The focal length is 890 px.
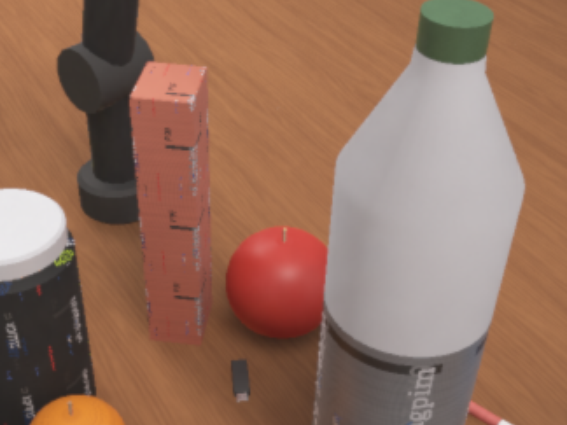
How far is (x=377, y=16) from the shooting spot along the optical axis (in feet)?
3.695

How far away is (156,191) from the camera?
0.568 m

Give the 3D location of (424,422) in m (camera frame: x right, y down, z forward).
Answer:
(0.074, 0.110, 0.457)

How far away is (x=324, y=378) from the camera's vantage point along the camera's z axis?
477 mm

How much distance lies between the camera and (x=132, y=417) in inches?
23.16

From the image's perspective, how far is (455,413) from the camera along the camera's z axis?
18.39 inches

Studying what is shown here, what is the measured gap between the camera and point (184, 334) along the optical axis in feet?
2.101

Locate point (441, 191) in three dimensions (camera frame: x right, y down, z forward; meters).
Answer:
(0.067, -0.009, 0.379)

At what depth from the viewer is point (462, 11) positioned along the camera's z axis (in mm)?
372

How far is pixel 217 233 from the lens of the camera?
756mm

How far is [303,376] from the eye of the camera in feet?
2.048
